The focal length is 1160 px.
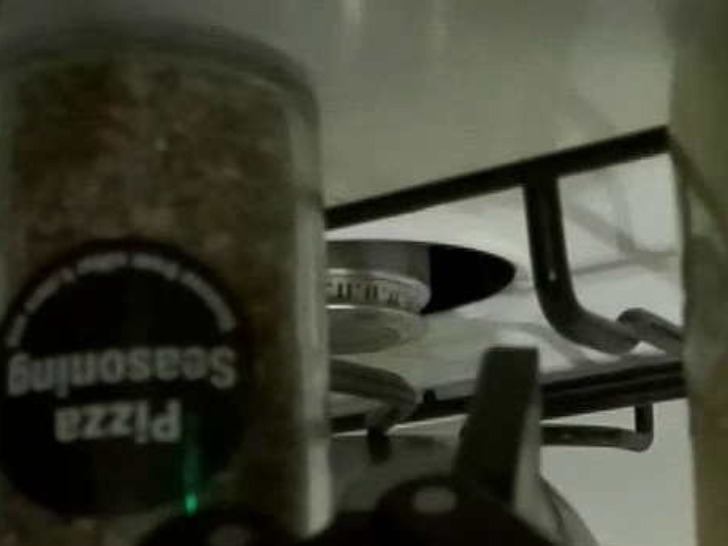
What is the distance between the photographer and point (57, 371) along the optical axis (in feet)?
0.437

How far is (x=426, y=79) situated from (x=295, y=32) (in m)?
0.023

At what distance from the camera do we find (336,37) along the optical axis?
5.95 inches

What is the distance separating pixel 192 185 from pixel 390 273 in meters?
0.193

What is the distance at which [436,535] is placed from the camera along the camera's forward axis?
0.111 meters

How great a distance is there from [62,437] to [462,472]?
42 millimetres

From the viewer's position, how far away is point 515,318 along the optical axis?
1.242 feet

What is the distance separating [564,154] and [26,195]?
0.288 ft

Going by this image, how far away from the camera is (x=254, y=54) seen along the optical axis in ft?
0.505

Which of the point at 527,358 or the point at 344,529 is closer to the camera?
the point at 344,529

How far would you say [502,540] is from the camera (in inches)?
4.22

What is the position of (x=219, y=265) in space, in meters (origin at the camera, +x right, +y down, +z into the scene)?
(-0.016, -0.001, 0.139)

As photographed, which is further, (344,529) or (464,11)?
(464,11)

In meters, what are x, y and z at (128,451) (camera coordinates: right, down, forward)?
(-0.024, 0.019, 0.131)

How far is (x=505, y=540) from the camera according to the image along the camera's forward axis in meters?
0.107

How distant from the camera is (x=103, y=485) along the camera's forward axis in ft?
0.429

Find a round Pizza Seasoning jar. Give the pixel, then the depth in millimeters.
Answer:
[114,361], 133 millimeters
